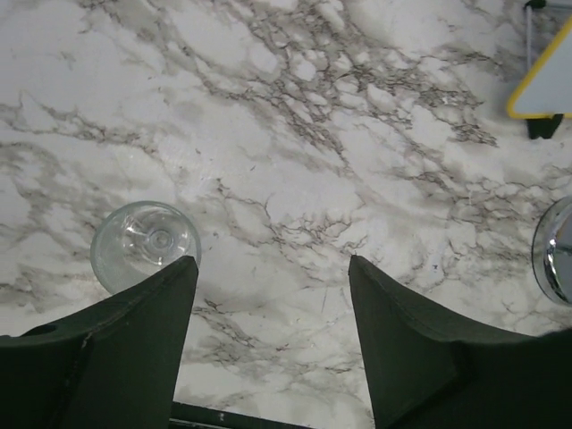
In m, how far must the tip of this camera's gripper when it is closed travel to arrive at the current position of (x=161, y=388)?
0.06

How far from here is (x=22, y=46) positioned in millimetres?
301

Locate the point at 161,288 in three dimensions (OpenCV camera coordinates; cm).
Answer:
(-3.9, 2.1, 10.6)

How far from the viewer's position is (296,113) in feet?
1.19

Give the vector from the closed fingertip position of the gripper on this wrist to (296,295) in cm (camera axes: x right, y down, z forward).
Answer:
(1.4, 6.1, 21.9)

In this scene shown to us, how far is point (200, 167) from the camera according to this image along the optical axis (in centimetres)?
34.0

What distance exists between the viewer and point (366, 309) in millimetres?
117

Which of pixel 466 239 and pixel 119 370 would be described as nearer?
pixel 119 370

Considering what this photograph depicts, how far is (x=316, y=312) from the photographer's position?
374mm

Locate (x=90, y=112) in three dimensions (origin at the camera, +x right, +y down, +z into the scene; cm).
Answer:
(-18.0, -9.7, 31.5)

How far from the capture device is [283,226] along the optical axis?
14.28 inches

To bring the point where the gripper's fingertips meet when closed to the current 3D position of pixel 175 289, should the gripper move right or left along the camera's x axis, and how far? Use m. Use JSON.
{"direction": "left", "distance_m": 0.032}

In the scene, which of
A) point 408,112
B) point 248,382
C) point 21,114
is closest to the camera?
point 21,114

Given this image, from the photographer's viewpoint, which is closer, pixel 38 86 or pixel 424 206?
pixel 38 86

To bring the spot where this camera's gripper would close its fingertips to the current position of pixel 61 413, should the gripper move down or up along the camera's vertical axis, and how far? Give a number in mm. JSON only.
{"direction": "down", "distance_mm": 17}

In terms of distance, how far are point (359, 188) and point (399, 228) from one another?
6.7 centimetres

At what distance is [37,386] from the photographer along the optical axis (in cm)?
5.5

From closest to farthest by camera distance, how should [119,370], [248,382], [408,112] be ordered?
[119,370]
[248,382]
[408,112]

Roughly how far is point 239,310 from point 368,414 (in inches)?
7.65

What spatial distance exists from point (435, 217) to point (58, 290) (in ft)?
1.30

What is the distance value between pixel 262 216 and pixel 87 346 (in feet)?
0.95

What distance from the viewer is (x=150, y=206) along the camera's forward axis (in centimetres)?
32.9

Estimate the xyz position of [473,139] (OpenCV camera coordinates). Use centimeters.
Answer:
(22.2, -9.5, 41.9)

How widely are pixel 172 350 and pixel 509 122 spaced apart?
1.553ft

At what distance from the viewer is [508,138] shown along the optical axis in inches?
17.01

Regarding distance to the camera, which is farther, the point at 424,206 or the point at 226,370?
the point at 424,206

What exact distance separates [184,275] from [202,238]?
0.22 m
